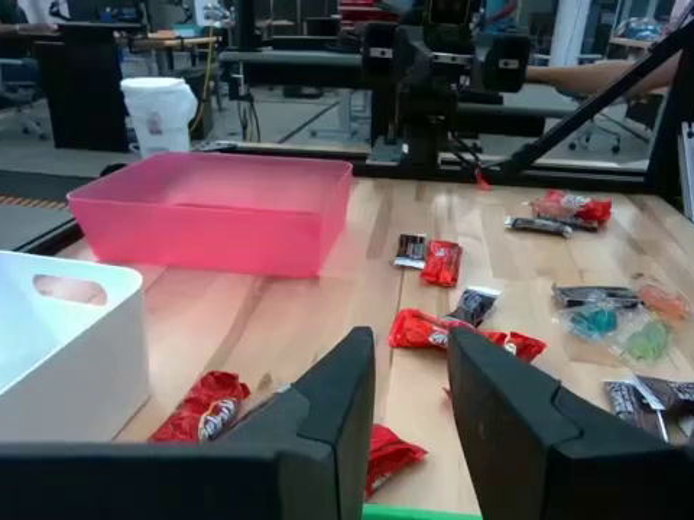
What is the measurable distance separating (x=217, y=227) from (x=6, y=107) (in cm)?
566.7

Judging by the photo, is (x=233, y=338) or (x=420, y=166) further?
(x=420, y=166)

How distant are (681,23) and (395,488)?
2.233ft

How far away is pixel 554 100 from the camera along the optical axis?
1.033 m

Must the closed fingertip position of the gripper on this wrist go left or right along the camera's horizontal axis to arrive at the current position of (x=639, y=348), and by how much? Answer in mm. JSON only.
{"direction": "right", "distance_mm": 210}

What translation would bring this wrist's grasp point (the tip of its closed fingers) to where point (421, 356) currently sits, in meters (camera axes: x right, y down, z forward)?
(0.040, 0.051, 0.237)

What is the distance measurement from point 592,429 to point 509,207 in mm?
599

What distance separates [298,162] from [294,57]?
0.568 m

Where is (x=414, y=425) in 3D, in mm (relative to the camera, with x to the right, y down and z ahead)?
(42, 102, 285)

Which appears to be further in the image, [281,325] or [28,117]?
[28,117]

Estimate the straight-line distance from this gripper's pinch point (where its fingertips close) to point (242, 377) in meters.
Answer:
0.243

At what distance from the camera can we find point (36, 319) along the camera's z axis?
0.327m

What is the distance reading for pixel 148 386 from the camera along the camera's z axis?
0.306m

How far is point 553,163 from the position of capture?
2.426ft

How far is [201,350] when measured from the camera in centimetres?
35.4

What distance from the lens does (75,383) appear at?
239 mm

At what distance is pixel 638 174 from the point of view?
702 millimetres

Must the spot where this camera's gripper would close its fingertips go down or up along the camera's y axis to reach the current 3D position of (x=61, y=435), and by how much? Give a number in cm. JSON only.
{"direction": "down", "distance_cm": 6.7}

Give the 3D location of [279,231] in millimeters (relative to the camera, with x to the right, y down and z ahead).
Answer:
(-60, -25, 426)

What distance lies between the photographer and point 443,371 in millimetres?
329

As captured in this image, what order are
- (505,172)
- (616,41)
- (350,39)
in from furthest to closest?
(616,41), (350,39), (505,172)

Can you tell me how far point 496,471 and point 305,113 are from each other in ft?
16.778

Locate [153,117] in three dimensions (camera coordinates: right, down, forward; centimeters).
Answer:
(-145.0, -107.3, 359.9)

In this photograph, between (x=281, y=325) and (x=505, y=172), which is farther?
(x=505, y=172)

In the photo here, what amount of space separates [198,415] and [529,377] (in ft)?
0.784

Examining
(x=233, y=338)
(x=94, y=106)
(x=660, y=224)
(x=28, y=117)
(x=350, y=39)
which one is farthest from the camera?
(x=28, y=117)

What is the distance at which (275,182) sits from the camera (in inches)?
23.38
